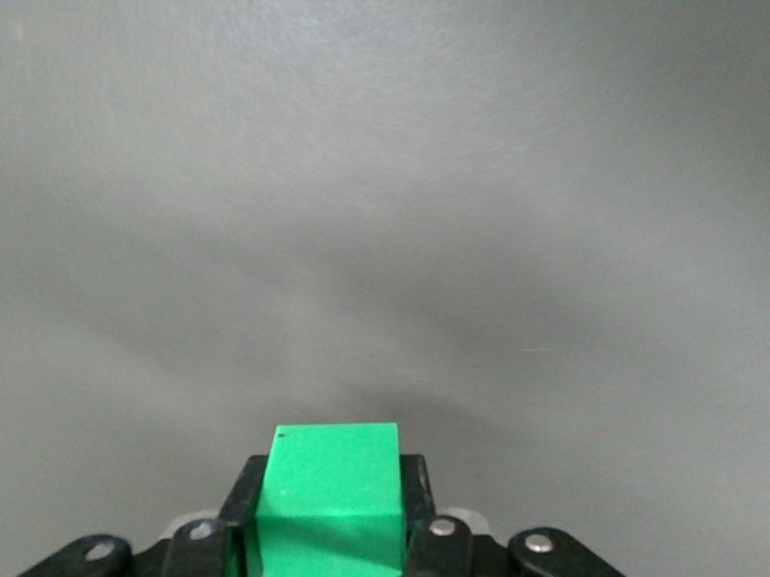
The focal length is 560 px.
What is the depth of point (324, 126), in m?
0.204
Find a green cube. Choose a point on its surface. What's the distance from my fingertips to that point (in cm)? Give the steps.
Where the fingertips would meet: pixel (337, 510), depth ≈ 16.4 cm
Green cube: pixel (331, 519), depth ≈ 12.6 cm
Forward = object depth - fingertip depth = 12.6 - 16.4 = -3.8 cm
Right of the fingertips ≈ 0.1 cm
Down from the fingertips ≈ -1.3 cm
Total distance = √(forward² + right² + down²) = √((-3.8)² + 0.1² + (-1.3)²) = 4.0 cm
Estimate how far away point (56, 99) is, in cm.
20.6
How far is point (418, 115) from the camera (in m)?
0.200
